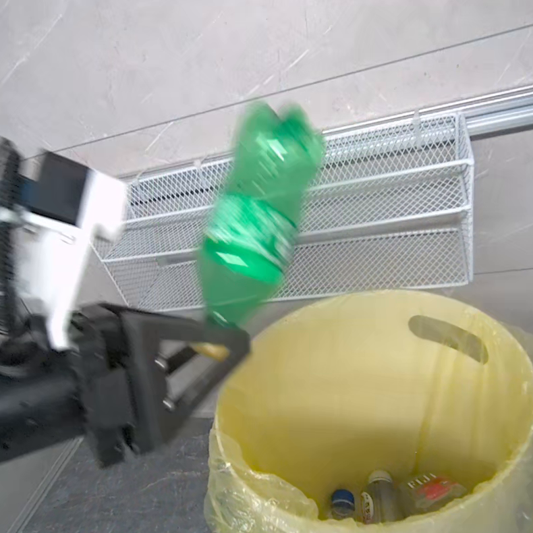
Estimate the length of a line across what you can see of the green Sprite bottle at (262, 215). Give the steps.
Physical size ≈ 5.1 cm
Edges: (215, 201), (298, 227)
Apparent size = √((298 − 215)² + (227 − 201)²) = 87 px
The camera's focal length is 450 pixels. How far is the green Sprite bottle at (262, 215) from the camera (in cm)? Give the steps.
Distance = focal length × physical size / apparent size = 450 × 5.1 / 87 = 26.4 cm
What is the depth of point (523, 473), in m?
0.29
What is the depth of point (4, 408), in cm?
21.3
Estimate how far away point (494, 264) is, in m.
0.57
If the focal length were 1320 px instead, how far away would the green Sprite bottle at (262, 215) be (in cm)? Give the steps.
Distance = focal length × physical size / apparent size = 1320 × 5.1 / 87 = 77.4 cm
